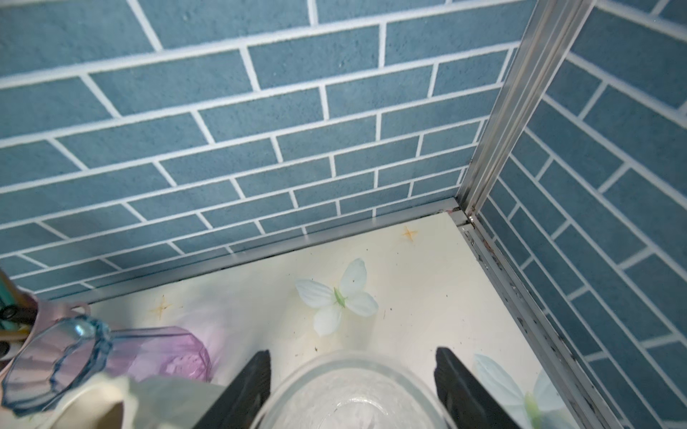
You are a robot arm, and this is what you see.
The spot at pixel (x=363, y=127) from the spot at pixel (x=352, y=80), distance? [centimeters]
About 5.6 cm.

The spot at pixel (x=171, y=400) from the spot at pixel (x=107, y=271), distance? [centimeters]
About 33.4 cm.

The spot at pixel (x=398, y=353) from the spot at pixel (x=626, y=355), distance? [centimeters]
About 24.7 cm.

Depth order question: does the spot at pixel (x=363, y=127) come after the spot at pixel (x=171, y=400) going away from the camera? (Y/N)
Y.

